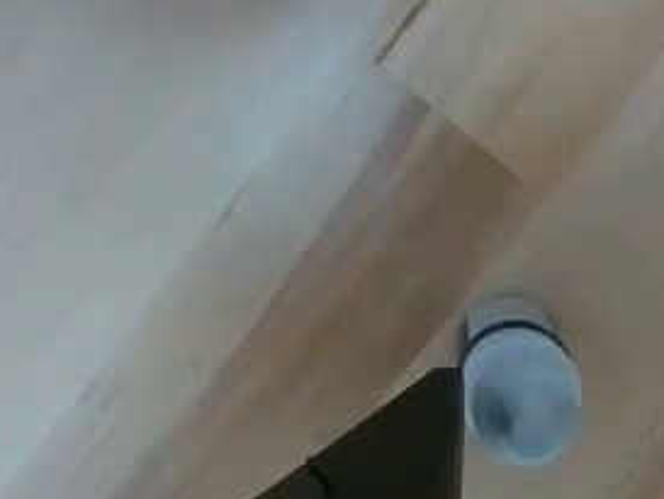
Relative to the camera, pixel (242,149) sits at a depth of 14.7 cm.
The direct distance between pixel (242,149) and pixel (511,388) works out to 6.9 cm.
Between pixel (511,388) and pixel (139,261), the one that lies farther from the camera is pixel (139,261).
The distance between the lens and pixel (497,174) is 14.0 cm.
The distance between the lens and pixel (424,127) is 14.1 cm.
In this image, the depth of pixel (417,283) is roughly 14.4 cm.
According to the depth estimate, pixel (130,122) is 15.0 cm from the camera.
